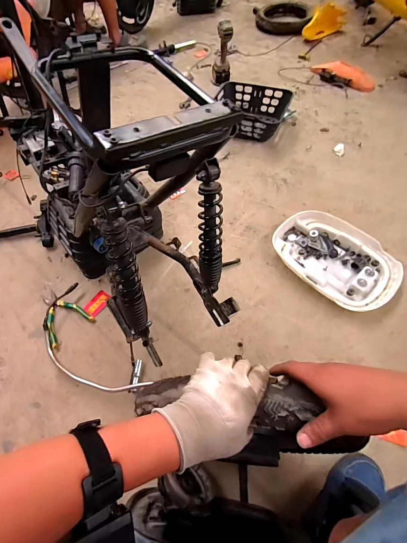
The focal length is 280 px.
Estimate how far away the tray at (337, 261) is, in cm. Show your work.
Edge pixels: (285, 220), (393, 298)
True size ≈ 44.2 cm
Apparent size = √((393 − 285)² + (298 − 220)²) = 133 px
Depth = focal length × true size / apparent size = 280 × 44.2 / 133 = 93.1 cm
